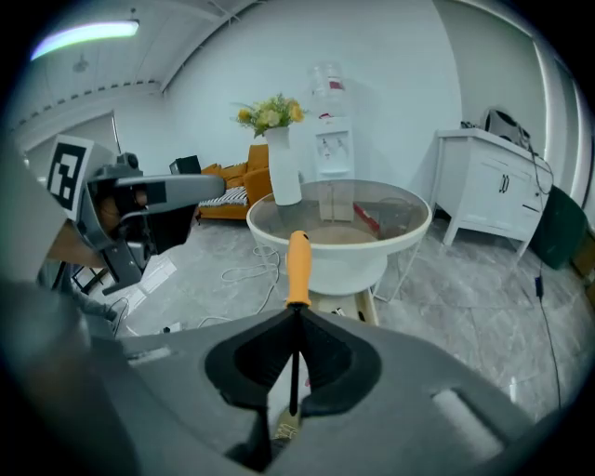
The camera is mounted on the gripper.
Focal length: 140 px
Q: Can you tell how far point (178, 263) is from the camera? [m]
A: 1.061 meters.
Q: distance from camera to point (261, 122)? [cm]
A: 31.9 centimeters.
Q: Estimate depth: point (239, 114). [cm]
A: 31.0 centimeters.
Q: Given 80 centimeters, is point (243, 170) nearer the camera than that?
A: No.
